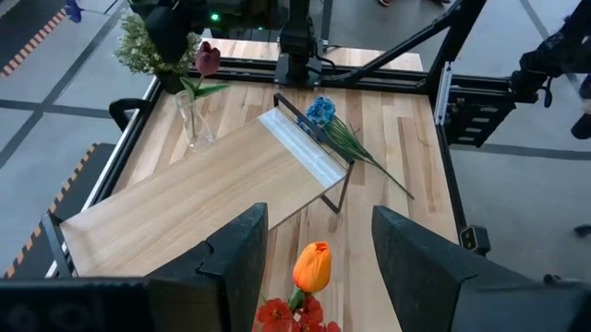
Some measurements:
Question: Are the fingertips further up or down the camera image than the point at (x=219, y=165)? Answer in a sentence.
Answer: The fingertips are further down in the camera image.

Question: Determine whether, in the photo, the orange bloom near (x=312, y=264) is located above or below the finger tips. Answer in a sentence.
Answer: The orange bloom near (x=312, y=264) appears below the finger tips in the photo.

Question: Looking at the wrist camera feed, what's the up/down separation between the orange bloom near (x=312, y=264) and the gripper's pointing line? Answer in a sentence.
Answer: In tool coordinates, the vertical delta from the gripper's pointing axis to the orange bloom near (x=312, y=264) is 13 cm down.

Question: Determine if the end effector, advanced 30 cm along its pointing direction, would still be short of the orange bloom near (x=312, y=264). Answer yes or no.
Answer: No

